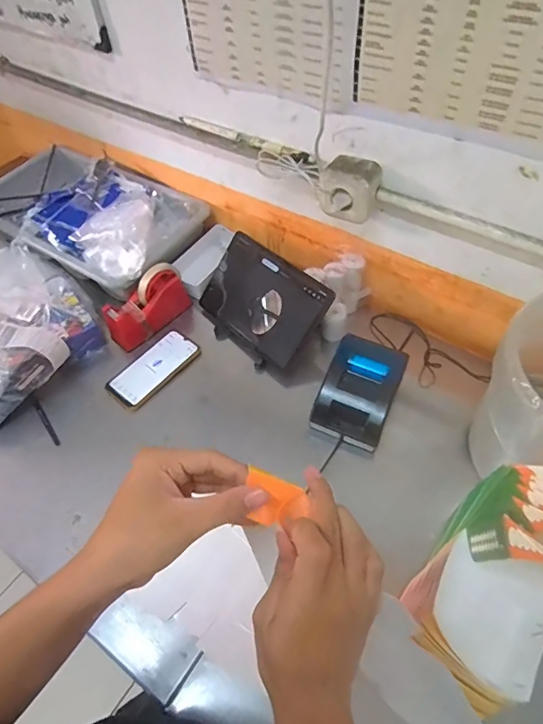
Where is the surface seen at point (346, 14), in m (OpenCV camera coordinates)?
(0.090, -0.418, 0.549)

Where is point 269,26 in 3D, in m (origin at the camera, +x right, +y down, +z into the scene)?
(-0.003, -0.450, 0.613)

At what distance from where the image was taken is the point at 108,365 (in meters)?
0.868

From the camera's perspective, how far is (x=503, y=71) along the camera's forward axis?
19.56 inches

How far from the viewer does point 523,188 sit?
1.899 feet

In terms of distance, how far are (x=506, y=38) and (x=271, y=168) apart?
370 millimetres

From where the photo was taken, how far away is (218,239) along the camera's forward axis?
3.325 feet

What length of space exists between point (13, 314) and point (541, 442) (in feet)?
2.818

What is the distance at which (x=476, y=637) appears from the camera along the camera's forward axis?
513 mm

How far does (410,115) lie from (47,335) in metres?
0.671

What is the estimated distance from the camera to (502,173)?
582 millimetres

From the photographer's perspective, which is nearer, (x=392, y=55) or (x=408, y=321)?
(x=392, y=55)

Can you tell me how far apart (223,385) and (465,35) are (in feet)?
2.237

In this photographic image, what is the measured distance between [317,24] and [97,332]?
0.600 meters

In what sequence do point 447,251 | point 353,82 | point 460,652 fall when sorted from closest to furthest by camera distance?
point 460,652, point 353,82, point 447,251

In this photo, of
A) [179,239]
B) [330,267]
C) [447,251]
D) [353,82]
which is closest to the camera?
[353,82]

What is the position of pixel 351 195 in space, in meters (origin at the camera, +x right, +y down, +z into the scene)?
(0.119, -0.246, 0.673)

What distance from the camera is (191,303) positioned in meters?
0.922

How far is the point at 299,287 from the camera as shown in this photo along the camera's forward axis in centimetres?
77.6

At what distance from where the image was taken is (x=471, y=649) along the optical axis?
509 millimetres

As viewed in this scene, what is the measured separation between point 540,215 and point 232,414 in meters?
0.637

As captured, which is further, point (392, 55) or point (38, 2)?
point (38, 2)

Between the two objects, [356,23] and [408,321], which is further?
[408,321]
